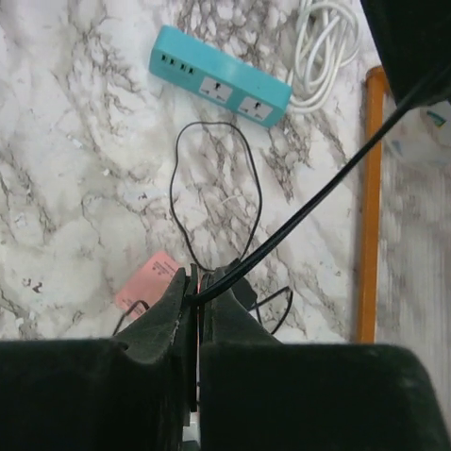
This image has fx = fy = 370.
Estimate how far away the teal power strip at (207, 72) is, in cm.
39.0
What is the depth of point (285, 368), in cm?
3.2
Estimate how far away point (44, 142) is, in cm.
37.7
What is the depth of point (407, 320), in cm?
45.6
